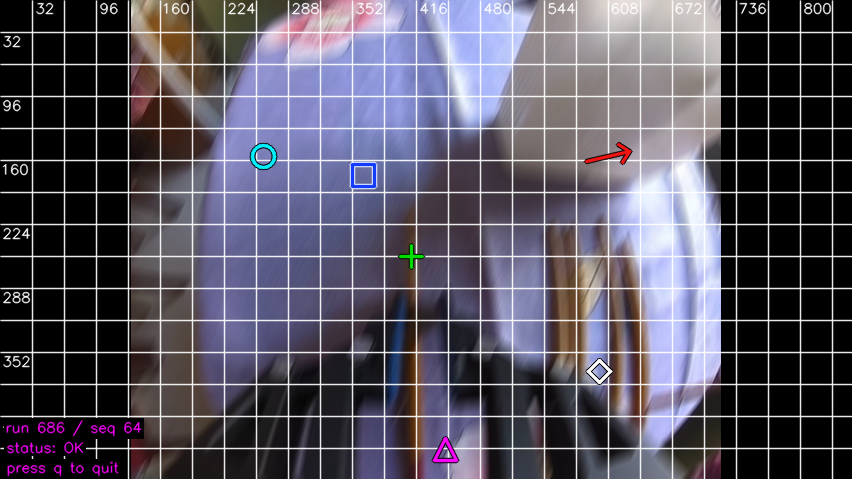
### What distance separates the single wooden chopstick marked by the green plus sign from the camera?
13.7 cm.

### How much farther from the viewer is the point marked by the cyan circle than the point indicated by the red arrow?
3.4 cm.

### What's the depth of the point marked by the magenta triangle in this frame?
11.2 cm.

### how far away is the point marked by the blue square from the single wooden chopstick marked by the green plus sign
5.7 cm.

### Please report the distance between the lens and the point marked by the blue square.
14.5 cm.

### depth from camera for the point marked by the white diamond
12.8 cm.

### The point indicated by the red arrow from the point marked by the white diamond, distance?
14.6 cm.

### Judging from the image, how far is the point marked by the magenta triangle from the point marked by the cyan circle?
22.4 cm.

